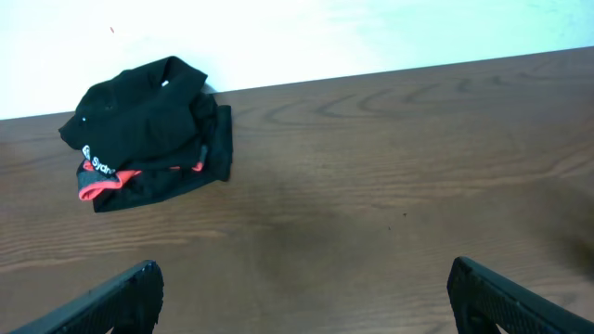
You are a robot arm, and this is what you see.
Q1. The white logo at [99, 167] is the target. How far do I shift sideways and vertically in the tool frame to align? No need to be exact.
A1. left: 277 mm, down: 111 mm

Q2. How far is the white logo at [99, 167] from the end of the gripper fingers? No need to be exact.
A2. roughly 424 mm

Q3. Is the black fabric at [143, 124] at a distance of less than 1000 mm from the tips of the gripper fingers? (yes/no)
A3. yes

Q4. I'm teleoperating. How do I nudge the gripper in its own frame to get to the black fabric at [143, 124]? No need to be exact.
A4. left: 227 mm, down: 64 mm, forward: 348 mm

